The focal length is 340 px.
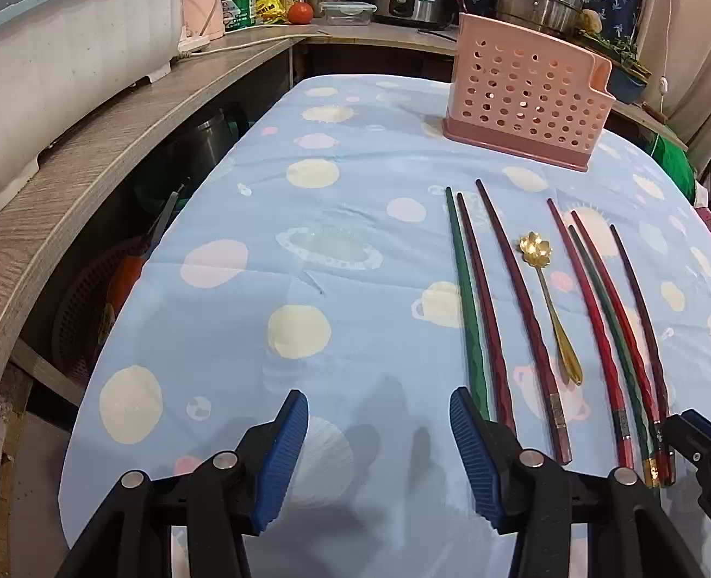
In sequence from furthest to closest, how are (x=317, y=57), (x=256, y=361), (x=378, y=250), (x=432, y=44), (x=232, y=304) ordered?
(x=317, y=57) > (x=432, y=44) > (x=378, y=250) > (x=232, y=304) > (x=256, y=361)

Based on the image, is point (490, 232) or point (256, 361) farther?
point (490, 232)

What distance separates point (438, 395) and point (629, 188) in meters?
0.393

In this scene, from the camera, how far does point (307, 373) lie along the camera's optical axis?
167 mm

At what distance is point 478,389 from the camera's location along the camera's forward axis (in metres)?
0.159

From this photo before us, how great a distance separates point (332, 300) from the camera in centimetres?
19.5

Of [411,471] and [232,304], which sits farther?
[232,304]

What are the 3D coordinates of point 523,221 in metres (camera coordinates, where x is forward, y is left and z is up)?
(0.247, -0.138, 0.058)

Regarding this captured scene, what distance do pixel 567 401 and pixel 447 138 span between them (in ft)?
0.958

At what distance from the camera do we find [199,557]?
43 millimetres

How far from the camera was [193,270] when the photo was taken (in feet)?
0.684

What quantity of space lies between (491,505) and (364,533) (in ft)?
0.269

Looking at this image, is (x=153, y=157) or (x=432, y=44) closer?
(x=153, y=157)

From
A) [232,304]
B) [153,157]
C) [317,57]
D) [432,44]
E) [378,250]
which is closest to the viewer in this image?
[232,304]

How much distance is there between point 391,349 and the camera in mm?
176

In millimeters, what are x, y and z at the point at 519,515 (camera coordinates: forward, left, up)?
(56, -37, -51)

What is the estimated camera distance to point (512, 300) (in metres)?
0.197

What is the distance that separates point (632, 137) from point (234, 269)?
1122 mm

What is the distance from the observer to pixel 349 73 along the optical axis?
2.451ft

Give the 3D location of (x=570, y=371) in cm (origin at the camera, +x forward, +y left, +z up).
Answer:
(16.0, -12.4, -4.7)

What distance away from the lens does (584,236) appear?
0.784ft

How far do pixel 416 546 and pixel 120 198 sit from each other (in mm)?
699

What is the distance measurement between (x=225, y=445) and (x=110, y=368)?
0.310 feet
